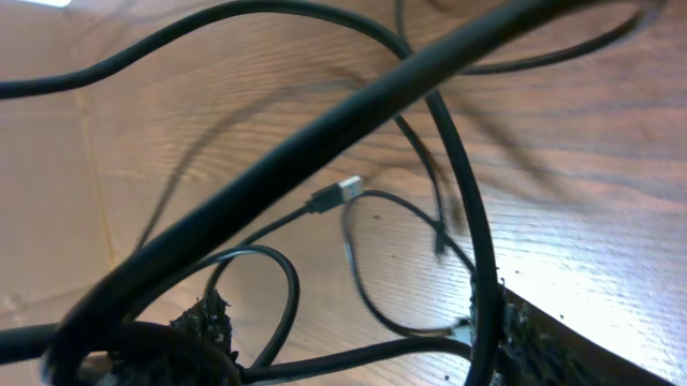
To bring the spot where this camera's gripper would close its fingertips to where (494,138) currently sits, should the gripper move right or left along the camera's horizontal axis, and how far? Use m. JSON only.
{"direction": "right", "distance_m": 0.097}

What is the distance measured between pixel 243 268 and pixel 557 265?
35.1 cm

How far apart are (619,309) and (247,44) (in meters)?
0.372

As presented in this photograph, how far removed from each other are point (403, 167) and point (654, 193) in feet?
0.476

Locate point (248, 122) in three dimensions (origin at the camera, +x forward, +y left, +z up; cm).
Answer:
(38.1, 10.0, 7.5)

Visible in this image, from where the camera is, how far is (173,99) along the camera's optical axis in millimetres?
482

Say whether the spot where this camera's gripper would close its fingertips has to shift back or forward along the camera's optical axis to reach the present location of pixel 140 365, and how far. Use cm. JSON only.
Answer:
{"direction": "back", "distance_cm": 3.2}

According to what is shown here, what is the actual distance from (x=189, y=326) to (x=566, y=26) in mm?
223

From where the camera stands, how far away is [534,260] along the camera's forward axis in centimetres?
21.7

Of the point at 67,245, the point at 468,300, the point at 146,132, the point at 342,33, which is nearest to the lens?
the point at 468,300

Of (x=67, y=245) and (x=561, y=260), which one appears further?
(x=67, y=245)

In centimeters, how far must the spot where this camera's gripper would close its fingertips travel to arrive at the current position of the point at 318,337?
30.3

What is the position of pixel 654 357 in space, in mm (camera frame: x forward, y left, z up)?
(187, -170, -90)

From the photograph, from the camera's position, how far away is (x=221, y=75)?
0.398 meters

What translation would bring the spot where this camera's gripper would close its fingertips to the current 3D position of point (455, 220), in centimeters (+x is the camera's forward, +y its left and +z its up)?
(15.2, -8.2, 1.4)

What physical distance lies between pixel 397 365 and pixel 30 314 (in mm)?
817

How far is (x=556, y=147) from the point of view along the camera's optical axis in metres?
0.199

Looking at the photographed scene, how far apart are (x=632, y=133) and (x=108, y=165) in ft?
2.725

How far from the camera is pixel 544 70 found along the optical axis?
0.640 ft

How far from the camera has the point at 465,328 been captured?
86 millimetres

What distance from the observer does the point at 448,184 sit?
24.5 cm

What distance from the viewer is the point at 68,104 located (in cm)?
74.7

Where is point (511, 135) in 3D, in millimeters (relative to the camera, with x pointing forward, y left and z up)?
(213, -105, 34)

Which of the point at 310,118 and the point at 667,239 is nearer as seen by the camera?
the point at 667,239

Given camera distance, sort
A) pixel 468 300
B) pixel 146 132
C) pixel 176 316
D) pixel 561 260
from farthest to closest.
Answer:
pixel 176 316 → pixel 146 132 → pixel 468 300 → pixel 561 260

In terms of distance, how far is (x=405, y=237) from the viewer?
27.6 centimetres

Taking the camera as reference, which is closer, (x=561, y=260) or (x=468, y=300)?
(x=561, y=260)
